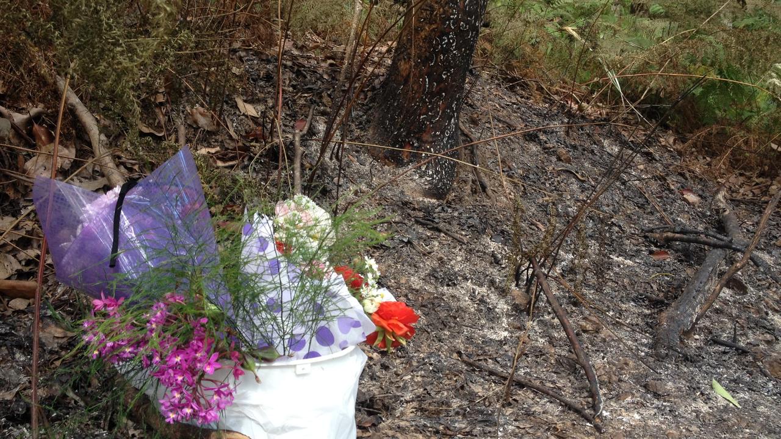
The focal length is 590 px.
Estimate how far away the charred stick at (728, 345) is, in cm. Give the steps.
Endpoints: (710, 338), (751, 352)
Physical size ≈ 20.2 cm
Apparent size = √((751 - 710)² + (352 - 338)²) = 43 px
Depth = focal length × physical size / apparent size = 590 × 20.2 / 43 = 277.2 cm
